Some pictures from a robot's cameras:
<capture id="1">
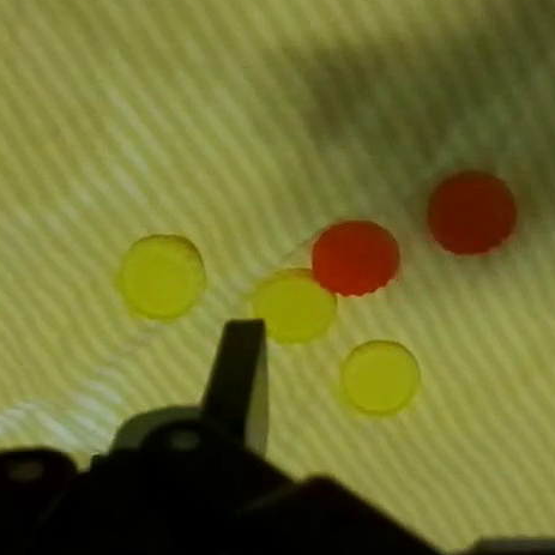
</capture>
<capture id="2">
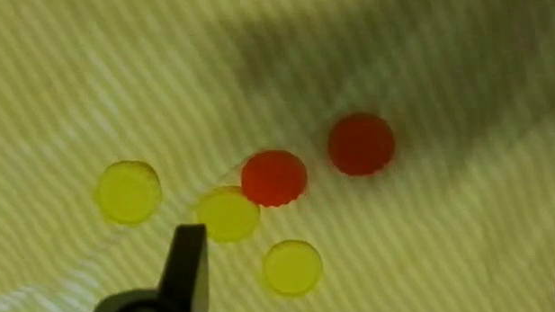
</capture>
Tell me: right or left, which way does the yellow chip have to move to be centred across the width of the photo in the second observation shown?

Right

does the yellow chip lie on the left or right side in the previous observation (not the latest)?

Left

